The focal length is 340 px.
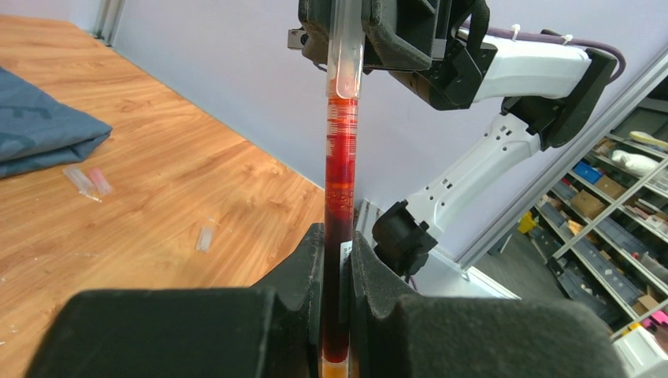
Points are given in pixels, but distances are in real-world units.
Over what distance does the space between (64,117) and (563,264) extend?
507.6 cm

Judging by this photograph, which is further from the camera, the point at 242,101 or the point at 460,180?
the point at 242,101

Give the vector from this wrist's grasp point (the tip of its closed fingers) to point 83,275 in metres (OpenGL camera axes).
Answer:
(-0.244, -0.060, -0.171)

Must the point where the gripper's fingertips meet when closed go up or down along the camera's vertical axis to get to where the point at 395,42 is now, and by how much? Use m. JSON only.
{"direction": "up", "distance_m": 0.068}

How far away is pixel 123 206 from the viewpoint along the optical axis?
41.1 centimetres

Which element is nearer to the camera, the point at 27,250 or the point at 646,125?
the point at 27,250

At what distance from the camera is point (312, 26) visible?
0.096m

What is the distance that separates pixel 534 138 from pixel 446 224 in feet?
0.527

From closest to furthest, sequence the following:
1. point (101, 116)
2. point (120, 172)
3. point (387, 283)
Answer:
point (387, 283) < point (120, 172) < point (101, 116)

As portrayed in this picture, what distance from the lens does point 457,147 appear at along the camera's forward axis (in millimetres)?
759

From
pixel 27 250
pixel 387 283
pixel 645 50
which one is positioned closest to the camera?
pixel 387 283

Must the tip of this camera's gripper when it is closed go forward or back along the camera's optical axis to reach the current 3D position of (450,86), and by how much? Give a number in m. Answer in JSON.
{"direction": "forward", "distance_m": 0.121}

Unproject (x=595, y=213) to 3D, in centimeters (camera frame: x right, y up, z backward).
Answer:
(317.8, -26.4, -417.7)

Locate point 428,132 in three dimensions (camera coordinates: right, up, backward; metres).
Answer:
(0.198, 0.133, -0.758)

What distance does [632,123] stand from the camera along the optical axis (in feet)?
14.340

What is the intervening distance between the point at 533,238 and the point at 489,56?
5420 mm

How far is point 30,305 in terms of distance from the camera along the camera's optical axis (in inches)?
10.94

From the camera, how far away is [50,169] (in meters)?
0.393

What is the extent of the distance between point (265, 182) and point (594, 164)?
5305 mm

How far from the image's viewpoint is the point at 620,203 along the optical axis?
3.953m

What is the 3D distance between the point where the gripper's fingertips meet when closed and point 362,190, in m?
0.699

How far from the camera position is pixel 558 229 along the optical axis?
4498 millimetres

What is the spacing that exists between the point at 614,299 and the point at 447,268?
4087 mm

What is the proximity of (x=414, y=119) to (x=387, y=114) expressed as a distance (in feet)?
0.197

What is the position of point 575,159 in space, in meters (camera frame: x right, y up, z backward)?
(0.488, 0.069, -0.697)

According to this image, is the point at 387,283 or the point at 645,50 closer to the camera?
the point at 387,283

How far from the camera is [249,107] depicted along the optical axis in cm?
80.7
